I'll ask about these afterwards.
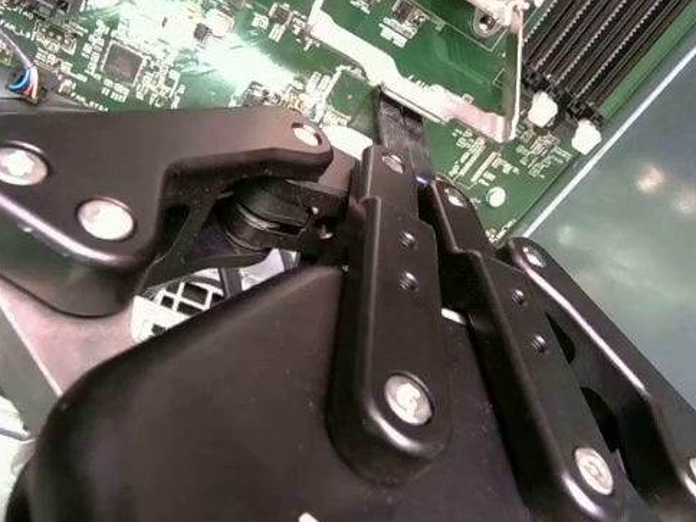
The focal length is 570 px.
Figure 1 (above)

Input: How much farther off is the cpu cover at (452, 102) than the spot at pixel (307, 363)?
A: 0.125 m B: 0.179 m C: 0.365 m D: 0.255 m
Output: A
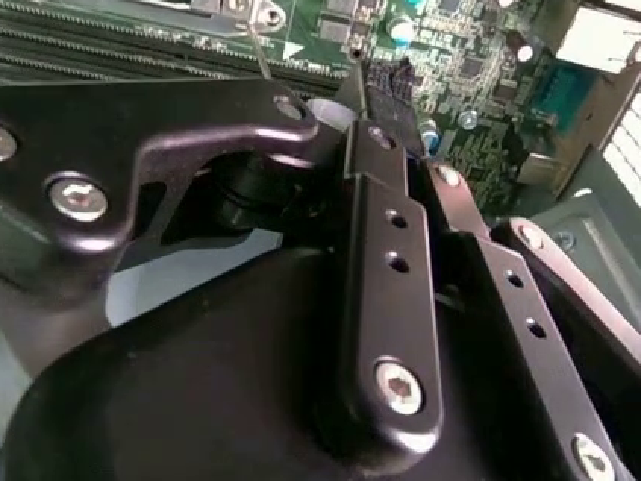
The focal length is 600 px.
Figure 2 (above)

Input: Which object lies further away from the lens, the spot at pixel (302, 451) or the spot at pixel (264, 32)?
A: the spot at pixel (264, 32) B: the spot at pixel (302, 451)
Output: A
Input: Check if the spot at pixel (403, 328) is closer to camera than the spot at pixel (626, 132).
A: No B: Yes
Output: B
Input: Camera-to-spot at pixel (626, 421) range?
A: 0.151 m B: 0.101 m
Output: B
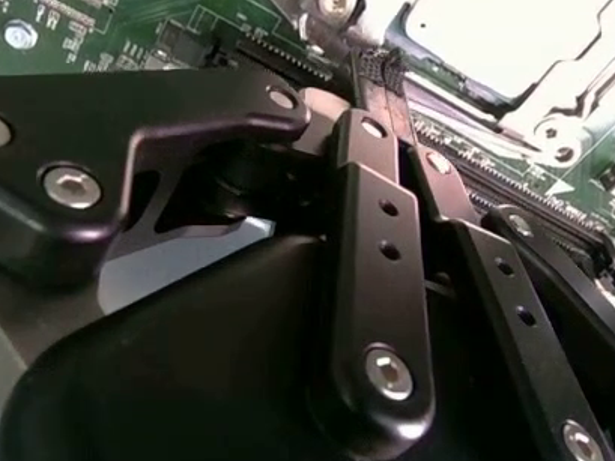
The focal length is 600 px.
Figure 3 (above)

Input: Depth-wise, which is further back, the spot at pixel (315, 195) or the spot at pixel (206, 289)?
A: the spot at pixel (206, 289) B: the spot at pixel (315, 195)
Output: B
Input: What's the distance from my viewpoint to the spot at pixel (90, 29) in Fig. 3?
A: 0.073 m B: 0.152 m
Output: B
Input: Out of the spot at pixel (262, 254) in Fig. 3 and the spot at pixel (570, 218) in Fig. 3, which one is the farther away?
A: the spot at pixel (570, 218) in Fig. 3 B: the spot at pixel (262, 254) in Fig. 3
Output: A
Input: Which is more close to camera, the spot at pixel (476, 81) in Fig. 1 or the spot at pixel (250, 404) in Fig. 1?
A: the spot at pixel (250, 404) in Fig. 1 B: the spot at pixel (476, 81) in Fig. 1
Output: A
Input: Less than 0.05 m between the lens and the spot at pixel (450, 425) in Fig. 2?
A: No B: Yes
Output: A
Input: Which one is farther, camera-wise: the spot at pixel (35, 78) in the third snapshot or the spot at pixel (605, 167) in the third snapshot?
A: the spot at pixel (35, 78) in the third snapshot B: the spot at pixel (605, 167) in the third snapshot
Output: B
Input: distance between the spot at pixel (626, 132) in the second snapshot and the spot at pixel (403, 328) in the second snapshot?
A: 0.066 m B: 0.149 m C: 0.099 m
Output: B
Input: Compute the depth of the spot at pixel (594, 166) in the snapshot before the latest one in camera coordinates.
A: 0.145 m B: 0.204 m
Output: B
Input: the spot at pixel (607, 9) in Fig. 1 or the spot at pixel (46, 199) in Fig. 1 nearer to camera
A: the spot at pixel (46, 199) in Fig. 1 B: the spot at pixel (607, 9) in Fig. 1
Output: A
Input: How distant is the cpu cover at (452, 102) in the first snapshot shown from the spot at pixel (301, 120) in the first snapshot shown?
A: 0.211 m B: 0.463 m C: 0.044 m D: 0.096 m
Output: D
